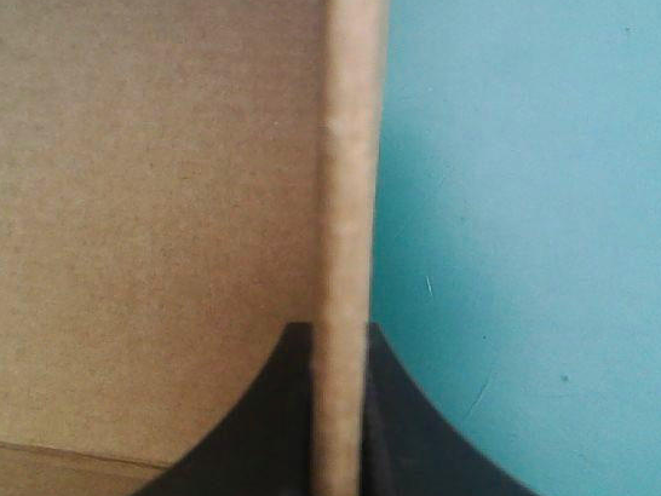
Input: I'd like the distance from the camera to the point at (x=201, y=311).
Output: 17.6 cm.
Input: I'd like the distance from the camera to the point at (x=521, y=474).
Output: 29.4 cm.
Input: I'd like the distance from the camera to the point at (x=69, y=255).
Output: 18.1 cm.
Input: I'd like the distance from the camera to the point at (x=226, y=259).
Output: 17.2 cm.
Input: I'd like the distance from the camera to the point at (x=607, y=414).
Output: 28.7 cm.
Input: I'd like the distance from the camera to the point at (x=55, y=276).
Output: 18.4 cm.
